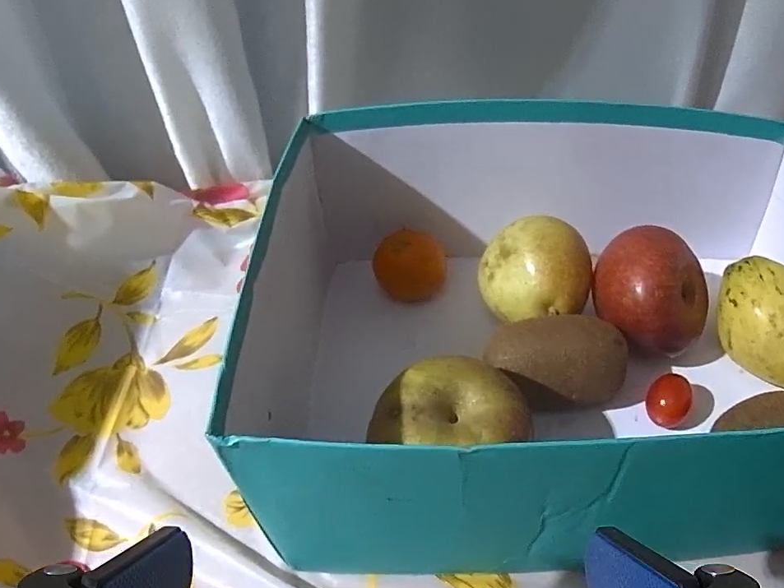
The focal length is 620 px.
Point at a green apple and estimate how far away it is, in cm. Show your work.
Position in the image: (451, 402)
Edges: (377, 401), (526, 401)
Size in pixels = 526 − 377 = 149 px
Physical size ≈ 6.2 cm
Distance = focal length × physical size / size in pixels = 620 × 6.2 / 149 = 25.8 cm
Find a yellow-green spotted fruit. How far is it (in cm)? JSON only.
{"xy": [770, 321], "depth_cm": 26.5}
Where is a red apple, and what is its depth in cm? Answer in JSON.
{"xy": [651, 290], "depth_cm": 28.1}
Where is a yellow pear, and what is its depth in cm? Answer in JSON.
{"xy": [535, 266], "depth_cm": 29.9}
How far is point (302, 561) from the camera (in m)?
0.255
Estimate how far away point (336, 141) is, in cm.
31.9
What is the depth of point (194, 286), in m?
0.390
